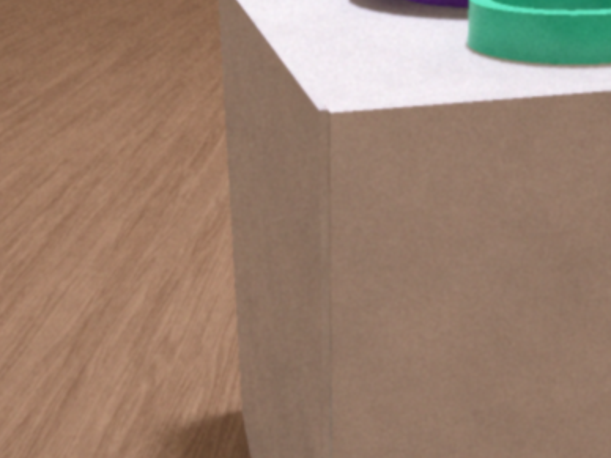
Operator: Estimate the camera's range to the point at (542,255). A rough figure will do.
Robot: 16 inches.
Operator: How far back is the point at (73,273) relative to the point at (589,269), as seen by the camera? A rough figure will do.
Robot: 35 inches.
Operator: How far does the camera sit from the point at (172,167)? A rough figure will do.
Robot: 68 inches.
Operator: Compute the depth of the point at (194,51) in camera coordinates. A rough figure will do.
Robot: 108 inches.
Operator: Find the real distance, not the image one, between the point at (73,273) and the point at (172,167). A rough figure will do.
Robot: 19 inches.
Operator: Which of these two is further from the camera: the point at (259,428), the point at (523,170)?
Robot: The point at (259,428).
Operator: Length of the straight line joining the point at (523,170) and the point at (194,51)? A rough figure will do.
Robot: 98 inches.
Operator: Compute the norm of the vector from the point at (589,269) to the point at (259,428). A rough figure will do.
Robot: 17 inches.
